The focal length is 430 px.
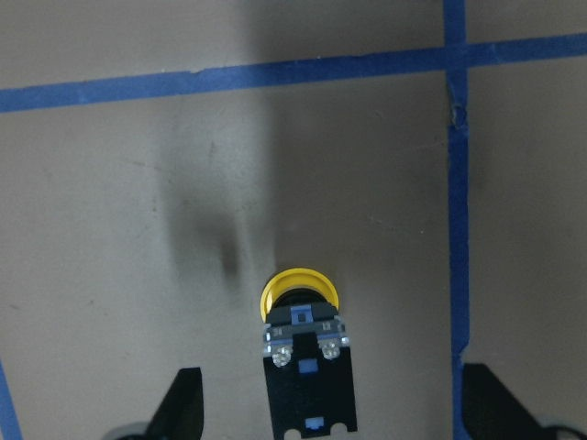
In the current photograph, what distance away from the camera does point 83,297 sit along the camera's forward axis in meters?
0.211

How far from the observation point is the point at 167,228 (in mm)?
206

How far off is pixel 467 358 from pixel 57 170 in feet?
0.746

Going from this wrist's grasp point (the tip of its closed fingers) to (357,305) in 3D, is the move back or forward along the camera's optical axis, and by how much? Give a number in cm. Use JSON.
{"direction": "forward", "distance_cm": 5.9}

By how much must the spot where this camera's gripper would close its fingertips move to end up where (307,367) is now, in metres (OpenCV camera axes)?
(-0.009, -0.009, -0.020)

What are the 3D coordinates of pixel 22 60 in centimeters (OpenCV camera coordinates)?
(-12.0, -7.1, 18.6)

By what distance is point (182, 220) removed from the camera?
0.205 m

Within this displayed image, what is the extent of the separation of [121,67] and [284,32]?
0.074 meters

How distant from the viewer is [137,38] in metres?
0.186

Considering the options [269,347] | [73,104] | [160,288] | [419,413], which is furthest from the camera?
[419,413]

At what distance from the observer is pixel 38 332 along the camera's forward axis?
213 mm

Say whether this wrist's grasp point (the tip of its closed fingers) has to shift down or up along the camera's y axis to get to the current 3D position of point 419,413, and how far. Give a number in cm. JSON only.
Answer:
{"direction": "down", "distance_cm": 4.9}

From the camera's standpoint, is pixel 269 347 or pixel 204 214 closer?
pixel 269 347

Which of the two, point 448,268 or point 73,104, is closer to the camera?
point 73,104

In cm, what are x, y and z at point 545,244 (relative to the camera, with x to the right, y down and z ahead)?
(12.7, 1.2, 21.7)

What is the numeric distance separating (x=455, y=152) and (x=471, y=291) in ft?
0.238

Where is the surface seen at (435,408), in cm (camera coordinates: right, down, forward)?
(7.7, 10.3, 23.5)

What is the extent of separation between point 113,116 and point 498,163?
18.3 cm

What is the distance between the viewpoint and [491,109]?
201 millimetres

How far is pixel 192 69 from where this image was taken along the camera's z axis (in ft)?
0.624

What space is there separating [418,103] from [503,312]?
0.118m

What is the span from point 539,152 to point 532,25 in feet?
0.192

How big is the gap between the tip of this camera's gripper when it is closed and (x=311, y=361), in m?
0.023

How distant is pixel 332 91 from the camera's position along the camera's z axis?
7.69 inches

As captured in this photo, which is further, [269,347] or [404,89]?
[404,89]

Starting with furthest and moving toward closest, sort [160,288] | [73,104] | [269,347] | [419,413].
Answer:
[419,413]
[160,288]
[73,104]
[269,347]

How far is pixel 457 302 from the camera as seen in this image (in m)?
0.221
